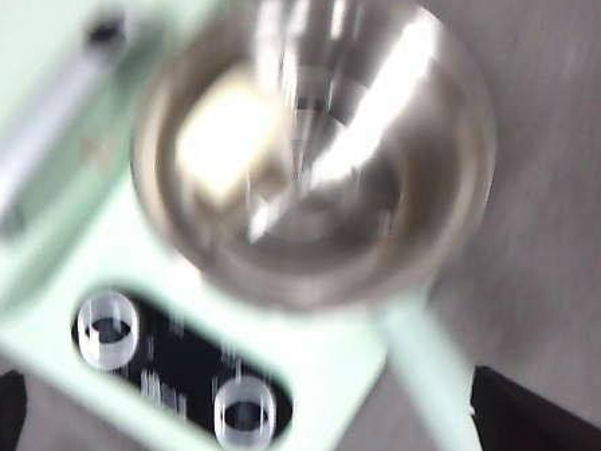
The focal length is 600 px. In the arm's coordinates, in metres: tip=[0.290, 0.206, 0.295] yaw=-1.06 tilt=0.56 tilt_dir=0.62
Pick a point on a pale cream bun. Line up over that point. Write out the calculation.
Pale cream bun: at (231, 140)
Spot straight below the gripper: (272, 368)
Error right in the image ≈ -0.018 m
Error up in the image ≈ 0.104 m
Image right, in the arm's axes = (cos(yaw), sin(yaw)) = (cos(-1.06), sin(-1.06)) = (0.489, -0.872)
Image up, in the arm's axes = (-sin(yaw), cos(yaw)) = (0.872, 0.489)
Move = error right × image right + error up × image up = -0.018 × (0.489, -0.872) + 0.104 × (0.872, 0.489) = (0.082, 0.067) m
New position = tip + move = (0.290, 0.206) + (0.082, 0.067) = (0.372, 0.273) m
Length of the move = √(0.082² + 0.067²) = 0.106 m
Lined up to begin with (within 0.02 m)? 0.106 ≥ 0.02, so no
